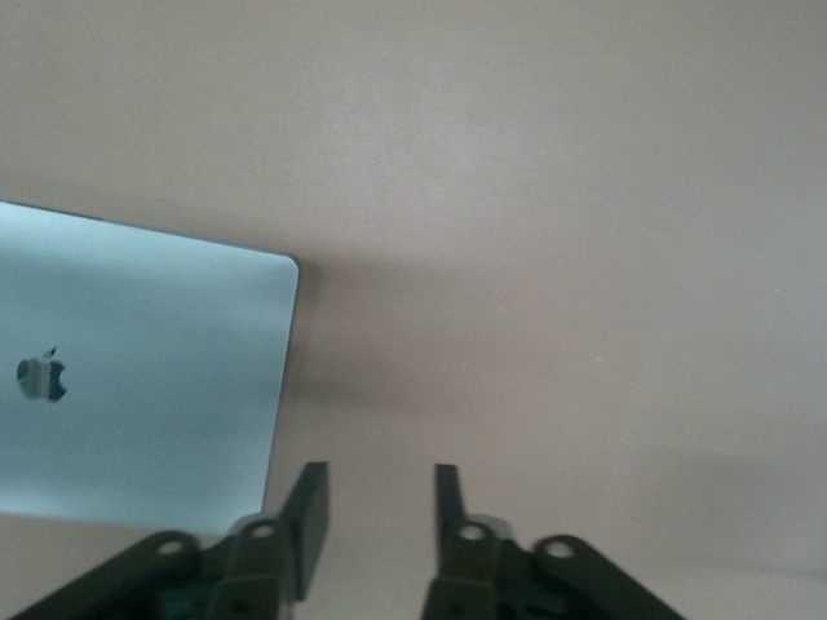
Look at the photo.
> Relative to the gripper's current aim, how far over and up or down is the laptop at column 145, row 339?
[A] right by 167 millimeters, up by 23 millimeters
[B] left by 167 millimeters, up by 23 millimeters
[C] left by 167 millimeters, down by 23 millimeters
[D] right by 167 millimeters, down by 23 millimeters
[B] left by 167 millimeters, up by 23 millimeters
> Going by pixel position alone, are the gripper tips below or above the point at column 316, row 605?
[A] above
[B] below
[A] above
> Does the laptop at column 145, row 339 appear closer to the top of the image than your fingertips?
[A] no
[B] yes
[B] yes
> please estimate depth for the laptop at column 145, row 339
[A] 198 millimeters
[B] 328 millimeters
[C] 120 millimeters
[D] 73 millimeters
[B] 328 millimeters
